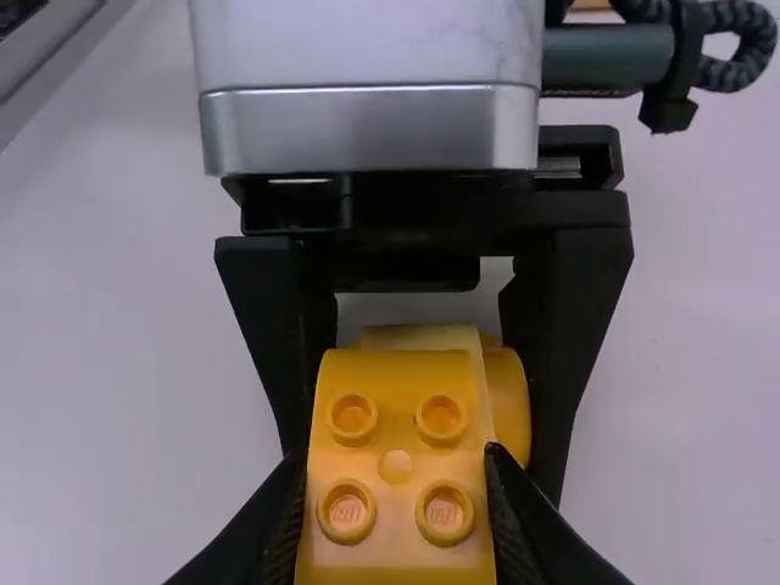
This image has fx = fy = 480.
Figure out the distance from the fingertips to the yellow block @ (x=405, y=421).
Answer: 0.5 inches
